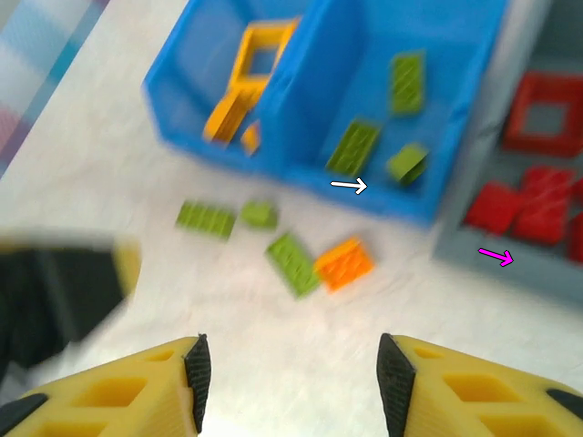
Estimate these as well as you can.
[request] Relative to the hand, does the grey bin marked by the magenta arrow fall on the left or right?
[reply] right
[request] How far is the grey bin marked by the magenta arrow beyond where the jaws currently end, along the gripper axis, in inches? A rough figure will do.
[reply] about 6 inches
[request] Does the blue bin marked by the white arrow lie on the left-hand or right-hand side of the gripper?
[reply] right
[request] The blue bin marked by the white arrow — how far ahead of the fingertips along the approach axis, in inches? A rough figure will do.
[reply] about 9 inches
